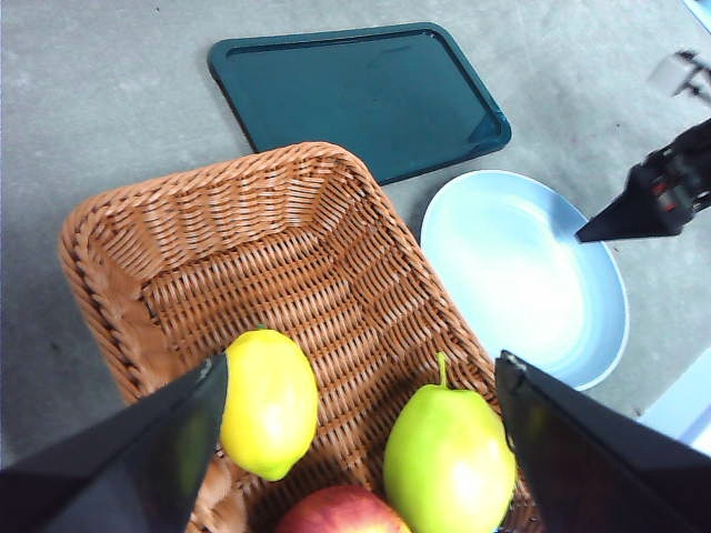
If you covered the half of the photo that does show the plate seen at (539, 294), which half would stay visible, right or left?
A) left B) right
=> A) left
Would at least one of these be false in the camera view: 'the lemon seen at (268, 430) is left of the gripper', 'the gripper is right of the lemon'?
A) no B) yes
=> A) no
